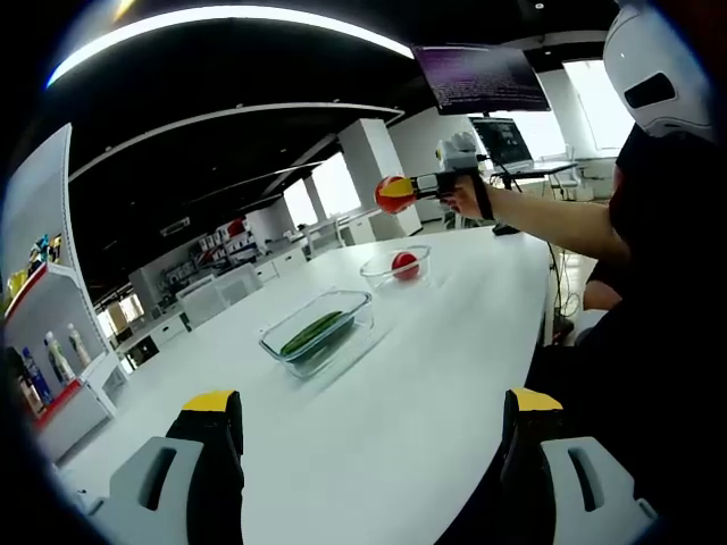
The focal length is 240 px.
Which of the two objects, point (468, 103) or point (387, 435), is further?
point (468, 103)

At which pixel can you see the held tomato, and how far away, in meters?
(393, 203), 0.404 meters

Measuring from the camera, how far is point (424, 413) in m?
0.213

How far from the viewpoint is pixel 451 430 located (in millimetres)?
180

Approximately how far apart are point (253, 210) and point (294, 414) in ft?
21.689

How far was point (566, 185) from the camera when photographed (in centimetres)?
229.9

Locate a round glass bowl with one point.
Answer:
(397,266)

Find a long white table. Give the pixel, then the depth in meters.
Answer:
(432, 375), 0.262 meters

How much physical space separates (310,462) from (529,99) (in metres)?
1.290

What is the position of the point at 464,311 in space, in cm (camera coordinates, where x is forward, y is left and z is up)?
(36.1, -14.7, -5.6)

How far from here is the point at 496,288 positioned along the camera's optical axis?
38.2 cm

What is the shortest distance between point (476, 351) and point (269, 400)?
0.301 meters

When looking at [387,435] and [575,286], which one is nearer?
[387,435]

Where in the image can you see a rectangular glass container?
(316, 334)

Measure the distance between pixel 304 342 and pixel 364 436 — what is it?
0.661 feet

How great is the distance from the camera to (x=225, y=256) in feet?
18.973

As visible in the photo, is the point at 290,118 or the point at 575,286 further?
the point at 290,118

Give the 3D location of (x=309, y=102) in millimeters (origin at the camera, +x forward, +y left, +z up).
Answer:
(2692, 888, 2484)

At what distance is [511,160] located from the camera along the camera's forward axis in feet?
2.541

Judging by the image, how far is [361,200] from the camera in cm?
450.4

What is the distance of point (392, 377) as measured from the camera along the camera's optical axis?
283 millimetres
